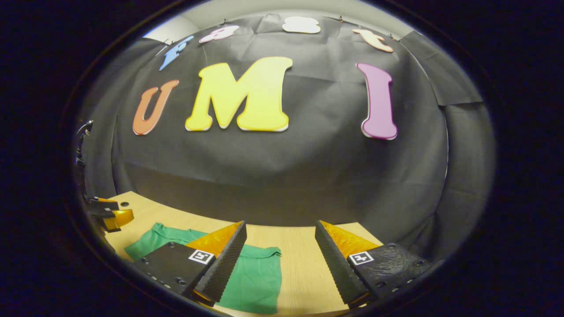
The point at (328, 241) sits 9.5 cm from the camera.
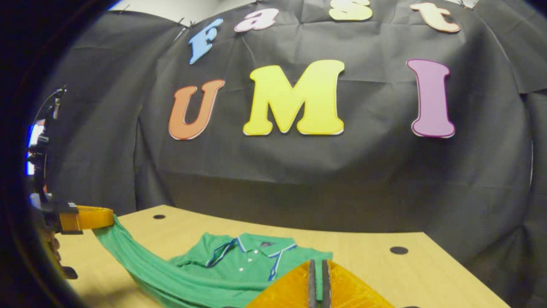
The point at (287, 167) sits 61.0 cm from the camera.
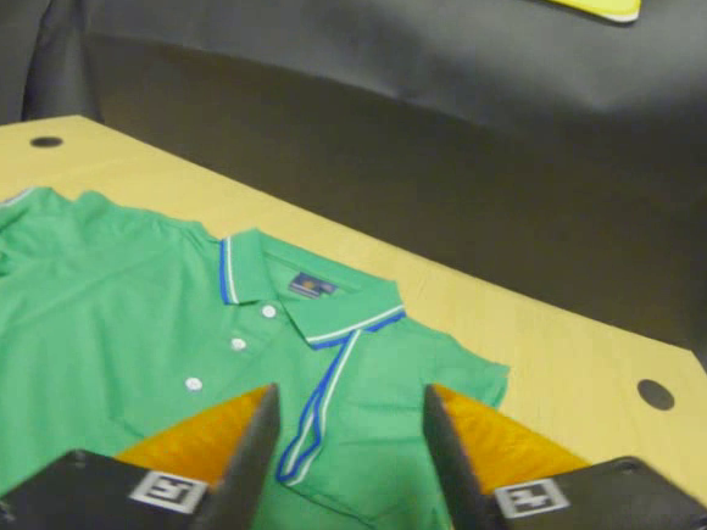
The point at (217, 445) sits 10.3 cm from the camera.
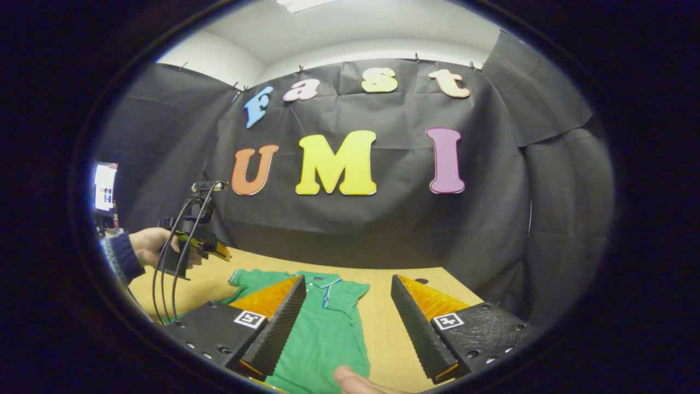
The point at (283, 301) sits 9.3 cm from the camera.
